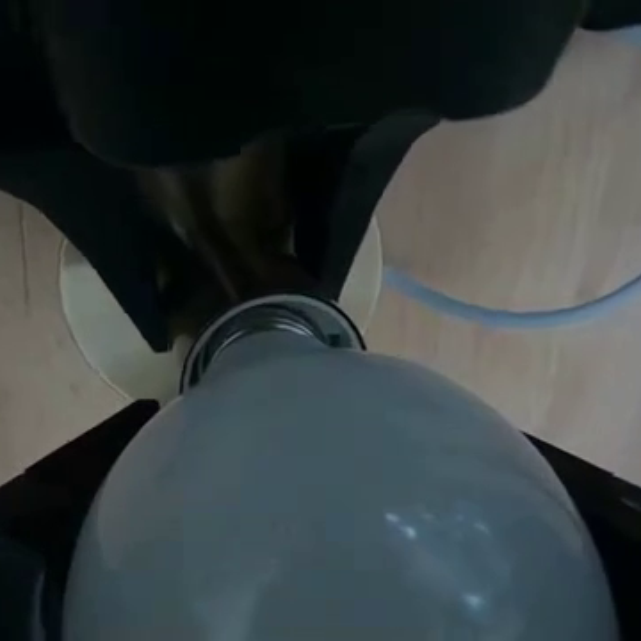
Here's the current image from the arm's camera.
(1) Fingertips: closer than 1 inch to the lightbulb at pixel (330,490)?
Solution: no
